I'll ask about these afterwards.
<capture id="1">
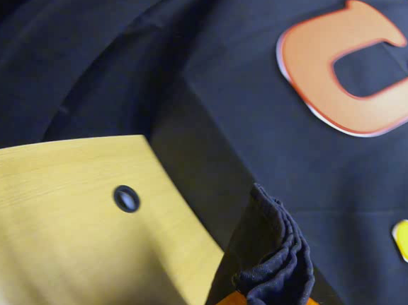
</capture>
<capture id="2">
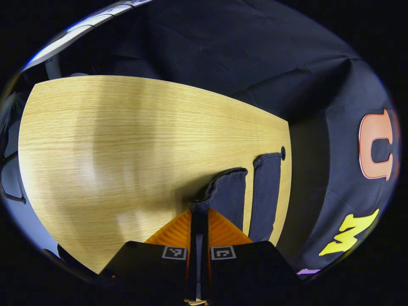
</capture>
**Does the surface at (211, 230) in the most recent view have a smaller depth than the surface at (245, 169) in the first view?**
Yes

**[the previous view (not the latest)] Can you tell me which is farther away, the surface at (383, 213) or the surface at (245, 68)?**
The surface at (245, 68)

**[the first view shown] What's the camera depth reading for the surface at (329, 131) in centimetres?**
32.1 centimetres

